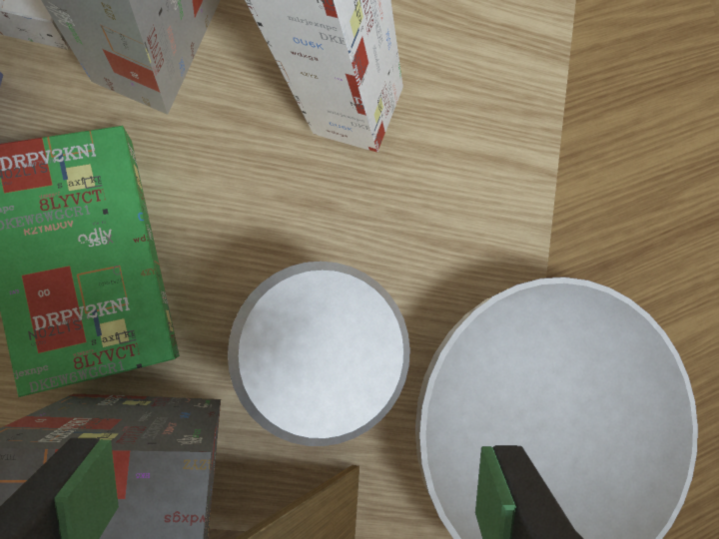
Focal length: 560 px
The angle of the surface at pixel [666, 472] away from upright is 11 degrees.
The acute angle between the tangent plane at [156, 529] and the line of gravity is 90 degrees.
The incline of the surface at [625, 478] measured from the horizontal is 61 degrees.
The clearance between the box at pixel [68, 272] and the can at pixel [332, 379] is 2.8 cm.
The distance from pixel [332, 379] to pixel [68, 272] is 15.2 cm.
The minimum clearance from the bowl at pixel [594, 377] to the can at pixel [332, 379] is 2.5 cm.
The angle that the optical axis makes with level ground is 77 degrees.
